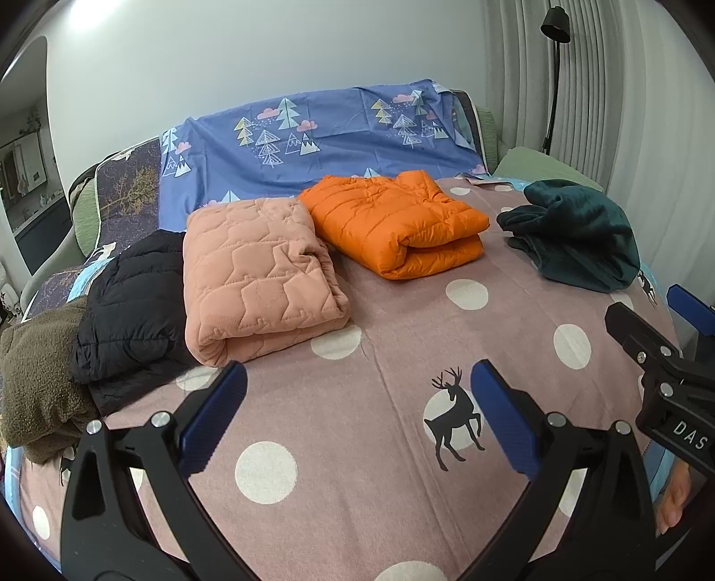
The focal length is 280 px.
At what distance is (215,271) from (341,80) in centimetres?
120.7

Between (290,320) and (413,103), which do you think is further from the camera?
(413,103)

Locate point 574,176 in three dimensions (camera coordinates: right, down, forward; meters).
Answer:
(0.819, -0.410, 0.749)

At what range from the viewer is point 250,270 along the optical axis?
0.27 metres

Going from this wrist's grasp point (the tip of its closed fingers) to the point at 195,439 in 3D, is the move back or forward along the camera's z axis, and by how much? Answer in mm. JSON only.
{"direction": "back", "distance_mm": 67}

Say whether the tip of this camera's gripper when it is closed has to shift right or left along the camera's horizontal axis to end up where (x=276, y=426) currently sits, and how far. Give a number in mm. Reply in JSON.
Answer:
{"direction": "left", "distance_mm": 74}

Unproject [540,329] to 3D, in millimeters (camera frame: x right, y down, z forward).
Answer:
(214, 53, 273)

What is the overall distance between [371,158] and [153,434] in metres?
1.14

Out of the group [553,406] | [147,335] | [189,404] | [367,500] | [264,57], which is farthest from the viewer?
[264,57]

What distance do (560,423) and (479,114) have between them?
1.41 m

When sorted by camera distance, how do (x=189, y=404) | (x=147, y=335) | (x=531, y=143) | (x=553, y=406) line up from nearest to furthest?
(x=189, y=404) → (x=553, y=406) → (x=147, y=335) → (x=531, y=143)

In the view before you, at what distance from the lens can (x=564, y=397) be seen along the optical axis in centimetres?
20.1

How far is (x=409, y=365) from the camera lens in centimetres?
26.4

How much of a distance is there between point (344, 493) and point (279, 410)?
3.91 inches

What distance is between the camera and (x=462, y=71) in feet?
3.52

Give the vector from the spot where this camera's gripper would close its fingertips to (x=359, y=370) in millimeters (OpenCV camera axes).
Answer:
(1, 50, 134)

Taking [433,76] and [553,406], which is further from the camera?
[433,76]

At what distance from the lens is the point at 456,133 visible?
104.1cm

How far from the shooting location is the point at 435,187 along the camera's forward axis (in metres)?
0.47

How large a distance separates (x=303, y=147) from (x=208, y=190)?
0.43 m

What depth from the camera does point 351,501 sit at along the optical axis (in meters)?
0.17

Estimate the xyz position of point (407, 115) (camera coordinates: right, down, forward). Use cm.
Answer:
(21.0, -72.9, 101.9)

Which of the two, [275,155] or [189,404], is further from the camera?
[275,155]

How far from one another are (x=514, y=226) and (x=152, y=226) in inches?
50.62

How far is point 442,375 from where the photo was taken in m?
0.25

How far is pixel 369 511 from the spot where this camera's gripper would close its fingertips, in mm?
140

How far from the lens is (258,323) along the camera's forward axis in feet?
0.79
